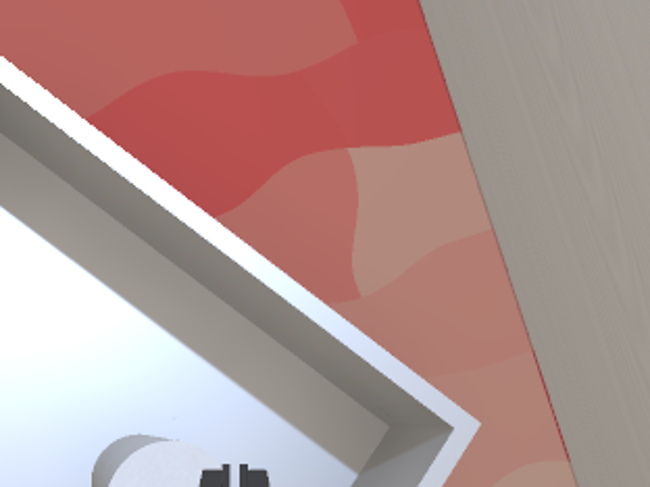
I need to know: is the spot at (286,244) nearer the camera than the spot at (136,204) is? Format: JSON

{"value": false}

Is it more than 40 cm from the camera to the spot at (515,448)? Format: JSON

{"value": false}

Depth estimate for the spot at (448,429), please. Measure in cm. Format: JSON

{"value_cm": 22.6}

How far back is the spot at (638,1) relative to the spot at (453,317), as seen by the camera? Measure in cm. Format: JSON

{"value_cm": 41.2}

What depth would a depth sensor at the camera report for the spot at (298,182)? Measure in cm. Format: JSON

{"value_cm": 27.5}

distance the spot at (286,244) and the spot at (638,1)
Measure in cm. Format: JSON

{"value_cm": 51.7}

